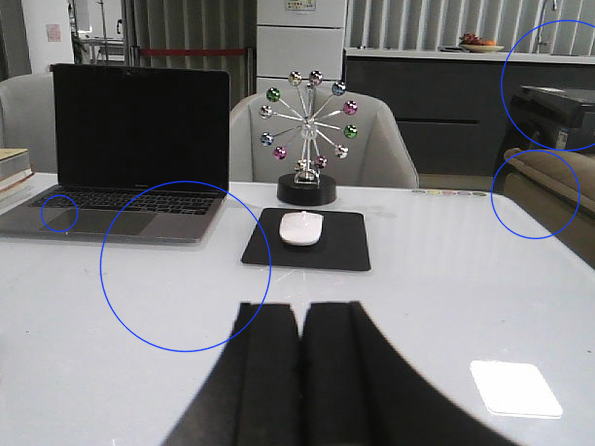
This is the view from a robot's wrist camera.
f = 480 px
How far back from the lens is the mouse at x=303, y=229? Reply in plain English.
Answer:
65.1 cm.
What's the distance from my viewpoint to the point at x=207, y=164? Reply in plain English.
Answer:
About 82.1 cm from the camera.
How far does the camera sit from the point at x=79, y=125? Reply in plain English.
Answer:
81.4 cm.
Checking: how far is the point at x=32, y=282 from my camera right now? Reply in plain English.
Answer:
Maybe 53.9 cm.
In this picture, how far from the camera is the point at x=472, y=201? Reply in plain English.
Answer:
Its depth is about 85.4 cm.
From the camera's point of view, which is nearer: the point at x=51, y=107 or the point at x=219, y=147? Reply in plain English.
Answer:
I'd say the point at x=219, y=147.
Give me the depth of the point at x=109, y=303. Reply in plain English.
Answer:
About 50.5 cm.
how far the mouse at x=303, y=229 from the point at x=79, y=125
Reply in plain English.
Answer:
Around 44.9 cm.
